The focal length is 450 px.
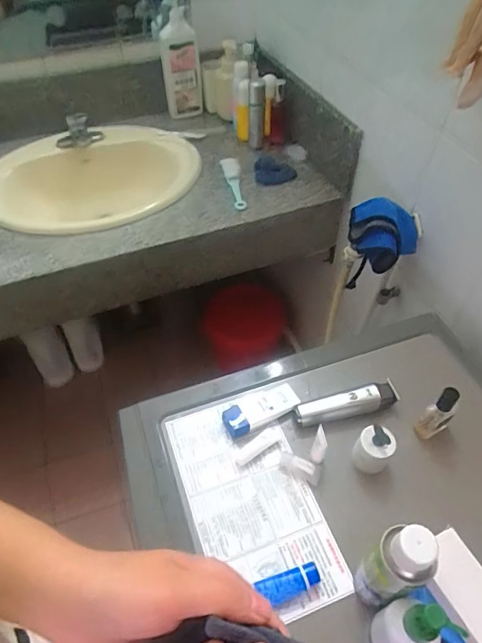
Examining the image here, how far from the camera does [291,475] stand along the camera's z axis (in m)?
0.590

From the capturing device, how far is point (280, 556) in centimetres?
52.2

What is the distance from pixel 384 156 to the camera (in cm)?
93.0

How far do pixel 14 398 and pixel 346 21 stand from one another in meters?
1.563

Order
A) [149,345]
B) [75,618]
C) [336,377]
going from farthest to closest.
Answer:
[149,345], [336,377], [75,618]

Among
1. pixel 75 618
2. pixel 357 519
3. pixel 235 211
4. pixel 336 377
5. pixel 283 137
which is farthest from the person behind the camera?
pixel 283 137

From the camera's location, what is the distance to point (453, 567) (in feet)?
1.521

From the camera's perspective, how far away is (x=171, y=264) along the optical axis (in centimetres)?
101.1

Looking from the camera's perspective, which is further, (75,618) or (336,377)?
(336,377)

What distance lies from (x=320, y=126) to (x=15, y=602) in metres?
1.097

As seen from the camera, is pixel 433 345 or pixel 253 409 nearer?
pixel 253 409

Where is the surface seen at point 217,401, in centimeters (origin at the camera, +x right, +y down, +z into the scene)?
(-3.5, 11.7, 65.8)

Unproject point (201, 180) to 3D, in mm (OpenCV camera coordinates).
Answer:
(-98, -351, 1120)

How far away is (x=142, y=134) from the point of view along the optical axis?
115.7 cm

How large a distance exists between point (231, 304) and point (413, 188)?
34.73 inches

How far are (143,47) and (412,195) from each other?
88.6cm

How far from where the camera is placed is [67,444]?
5.658 ft

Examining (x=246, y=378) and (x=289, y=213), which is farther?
(x=289, y=213)

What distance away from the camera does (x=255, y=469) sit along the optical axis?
1.945 ft

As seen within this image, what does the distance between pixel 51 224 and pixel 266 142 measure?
61.2 centimetres

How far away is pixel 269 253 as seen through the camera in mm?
1100

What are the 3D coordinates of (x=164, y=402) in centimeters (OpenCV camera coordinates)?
(-11.1, 11.7, 65.2)

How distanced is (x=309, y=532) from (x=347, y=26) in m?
1.035
